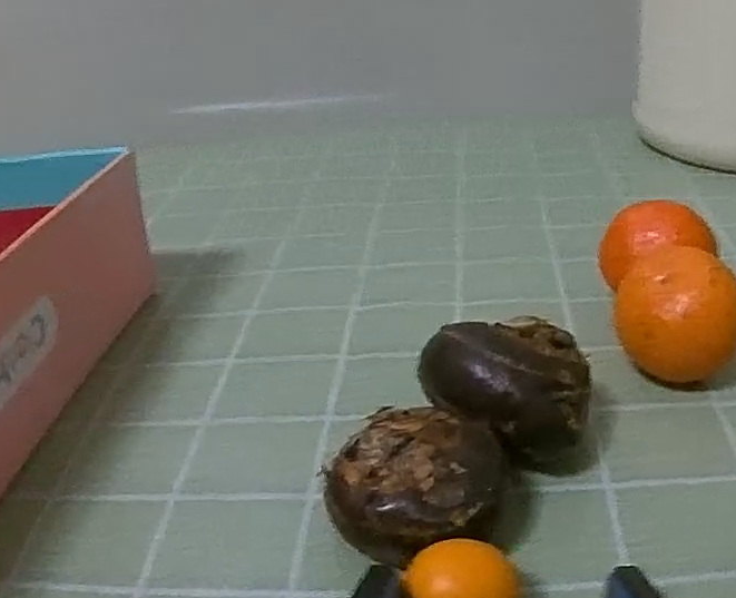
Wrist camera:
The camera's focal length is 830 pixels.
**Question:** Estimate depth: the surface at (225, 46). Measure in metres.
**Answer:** 0.552

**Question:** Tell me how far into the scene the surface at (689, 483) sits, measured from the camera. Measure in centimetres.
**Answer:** 20.0

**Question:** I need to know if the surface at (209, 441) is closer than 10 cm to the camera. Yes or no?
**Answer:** No.

